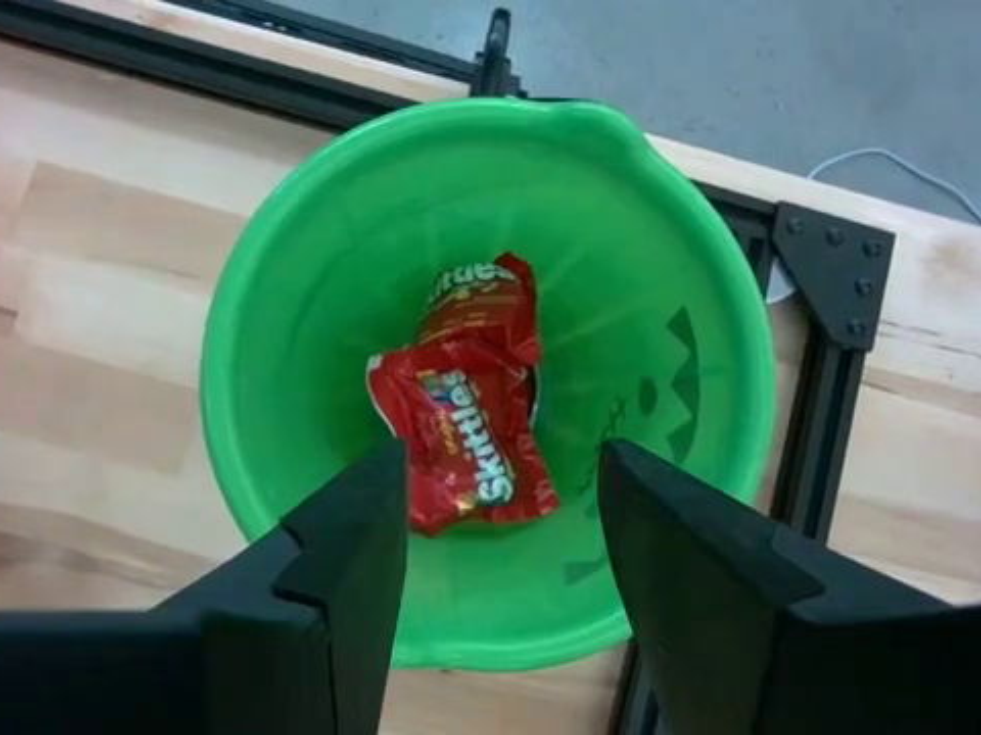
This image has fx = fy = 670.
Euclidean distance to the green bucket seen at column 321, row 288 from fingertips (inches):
6
